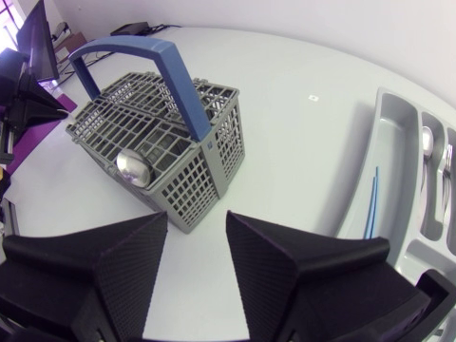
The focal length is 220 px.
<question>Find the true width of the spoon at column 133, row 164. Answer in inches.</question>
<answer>~1.0 inches</answer>
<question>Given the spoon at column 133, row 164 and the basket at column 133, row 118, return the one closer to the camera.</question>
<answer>the spoon</answer>
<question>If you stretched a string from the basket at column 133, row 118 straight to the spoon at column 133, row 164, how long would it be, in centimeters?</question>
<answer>~9.2 centimeters</answer>
